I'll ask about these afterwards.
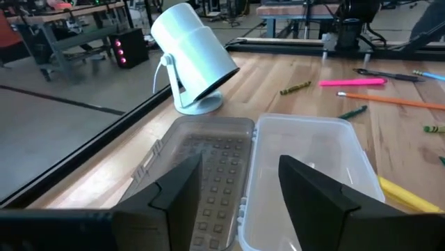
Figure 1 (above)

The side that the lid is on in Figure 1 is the right.
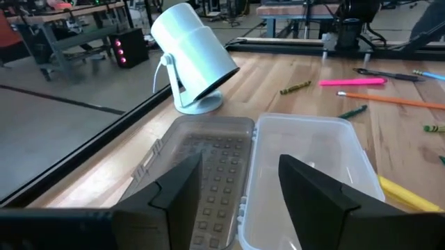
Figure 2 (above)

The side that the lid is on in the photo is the right.
